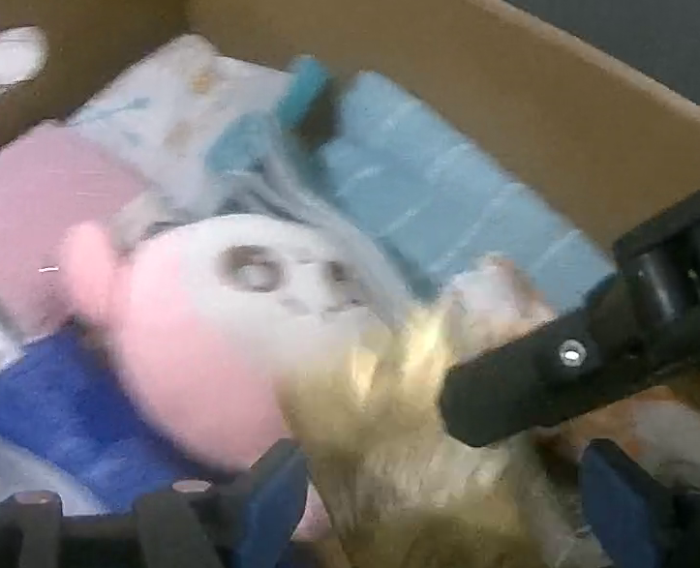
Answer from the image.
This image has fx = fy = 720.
Input: Please verify whether the lens is less than 41 centimetres from the spot at pixel (336,311). True or false?
Output: True.
Input: Please verify whether the lens is less than 60 centimetres from the spot at pixel (562,75). True or false?
Output: True.
Input: Please verify whether the lens is less than 60 centimetres from the spot at pixel (666,48). True or false?
Output: False.
Input: Please verify whether the lens is less than 20 centimetres from the spot at pixel (686,523). True or false?
Output: True.
Input: Please verify whether the lens is less than 50 centimetres from the spot at pixel (230,282). True or false?
Output: True.
Input: Please verify whether the lens is less than 59 centimetres from the spot at pixel (46,275). True or false?
Output: True.
Input: How far from the camera would you say the spot at pixel (690,343) is in cm? A rough figure will do.
Output: 11
